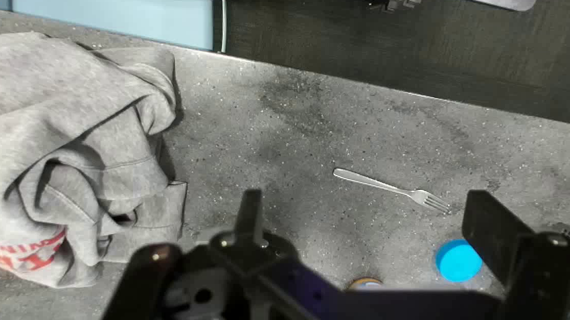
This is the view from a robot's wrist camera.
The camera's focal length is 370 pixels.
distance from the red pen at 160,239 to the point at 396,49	no red pen in view
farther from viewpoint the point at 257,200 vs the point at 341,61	the point at 341,61
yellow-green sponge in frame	no
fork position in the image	390,187
